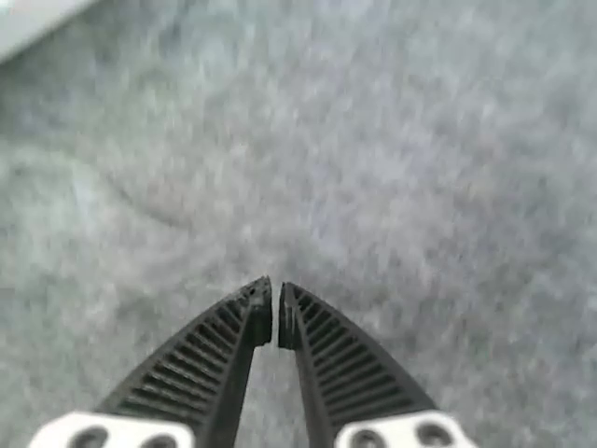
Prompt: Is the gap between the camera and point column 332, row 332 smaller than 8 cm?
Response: no

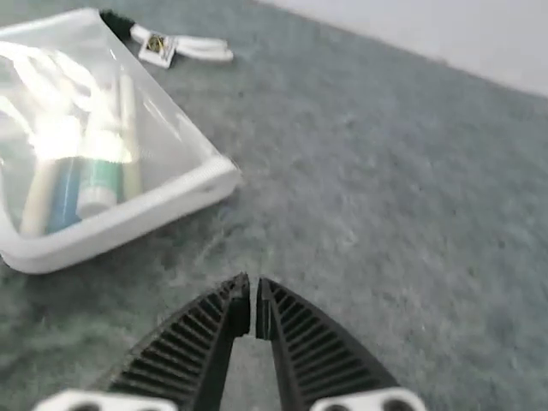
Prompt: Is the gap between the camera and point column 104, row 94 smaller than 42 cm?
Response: yes

